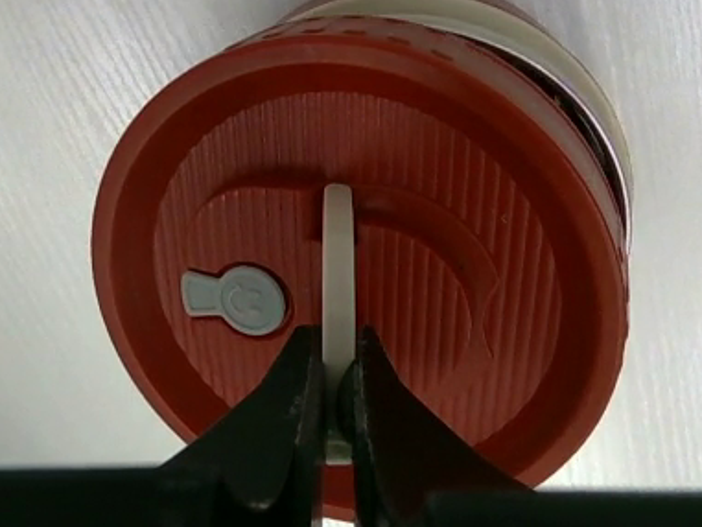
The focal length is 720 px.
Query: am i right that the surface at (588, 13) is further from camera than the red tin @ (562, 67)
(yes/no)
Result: Yes
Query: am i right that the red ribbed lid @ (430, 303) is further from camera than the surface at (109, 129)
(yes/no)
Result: No
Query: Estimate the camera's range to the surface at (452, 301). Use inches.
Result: About 5.7 in
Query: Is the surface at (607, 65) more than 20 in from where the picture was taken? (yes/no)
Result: No
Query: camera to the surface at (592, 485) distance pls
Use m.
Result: About 0.034 m
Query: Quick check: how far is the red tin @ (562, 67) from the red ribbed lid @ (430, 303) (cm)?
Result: About 6.4 cm
